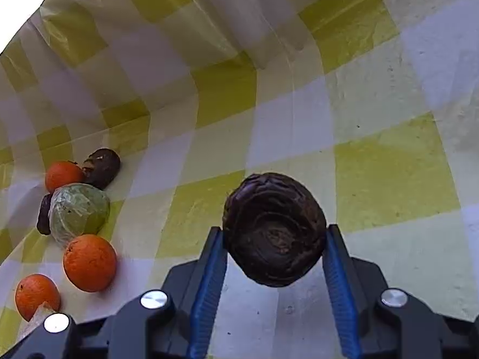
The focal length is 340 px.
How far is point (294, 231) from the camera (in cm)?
11.3
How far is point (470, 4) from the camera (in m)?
0.151
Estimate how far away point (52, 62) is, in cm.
27.0
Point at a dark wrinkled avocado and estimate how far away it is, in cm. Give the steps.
Location: (275, 229)
Opposite edges: (237, 186), (309, 270)
Apparent size = sqrt((309 - 237)^2 + (270 - 186)^2) = 111 px
Physical size: about 3.9 cm
Distance = focal length * physical size / apparent size = 340 * 3.9 / 111 = 11.9 cm
